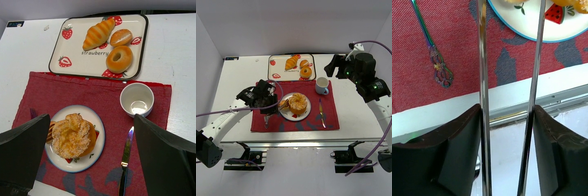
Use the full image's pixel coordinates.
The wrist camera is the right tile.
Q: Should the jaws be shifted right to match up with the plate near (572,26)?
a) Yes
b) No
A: a) Yes
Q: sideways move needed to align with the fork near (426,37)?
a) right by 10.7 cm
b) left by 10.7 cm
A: b) left by 10.7 cm
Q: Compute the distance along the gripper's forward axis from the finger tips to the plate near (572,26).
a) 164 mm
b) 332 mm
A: a) 164 mm
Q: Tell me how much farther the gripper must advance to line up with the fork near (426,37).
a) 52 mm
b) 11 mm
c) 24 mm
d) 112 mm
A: d) 112 mm
